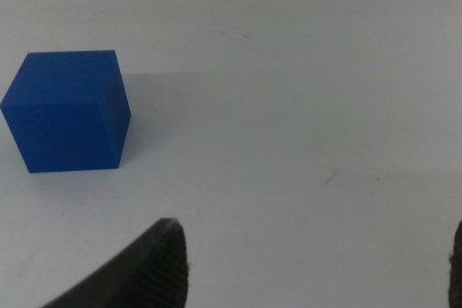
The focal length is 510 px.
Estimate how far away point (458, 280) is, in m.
0.11
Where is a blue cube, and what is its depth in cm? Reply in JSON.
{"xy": [63, 105], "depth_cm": 27.1}
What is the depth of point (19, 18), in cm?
43.6
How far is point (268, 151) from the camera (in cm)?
31.9
